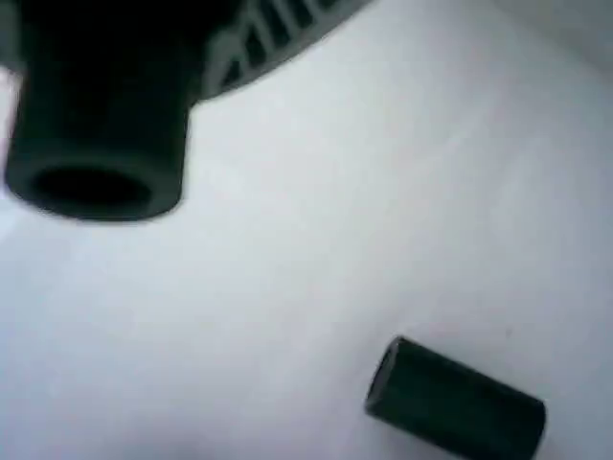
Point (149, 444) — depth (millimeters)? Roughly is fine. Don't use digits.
two hundred forty millimetres

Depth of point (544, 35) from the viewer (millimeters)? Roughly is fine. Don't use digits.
two hundred thirty-eight millimetres

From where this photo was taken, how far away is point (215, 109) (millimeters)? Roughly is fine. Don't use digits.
two hundred twenty-four millimetres

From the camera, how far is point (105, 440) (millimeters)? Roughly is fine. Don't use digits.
two hundred thirty-seven millimetres

